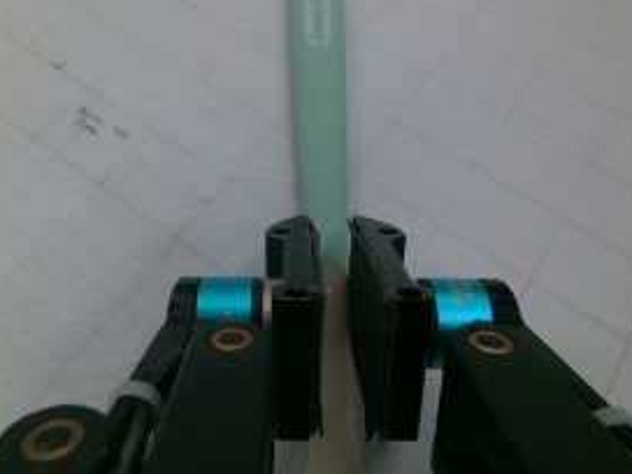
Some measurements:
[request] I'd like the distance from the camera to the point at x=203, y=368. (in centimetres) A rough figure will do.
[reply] 6 centimetres
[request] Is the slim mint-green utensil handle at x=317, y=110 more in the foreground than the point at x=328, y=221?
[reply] no
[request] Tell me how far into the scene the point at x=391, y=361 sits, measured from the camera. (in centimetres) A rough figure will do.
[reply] 8 centimetres
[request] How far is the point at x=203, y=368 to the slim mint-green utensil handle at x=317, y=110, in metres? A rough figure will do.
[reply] 0.09 metres
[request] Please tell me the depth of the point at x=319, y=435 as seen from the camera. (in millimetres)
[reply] 86 millimetres
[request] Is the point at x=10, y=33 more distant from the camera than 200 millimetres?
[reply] no
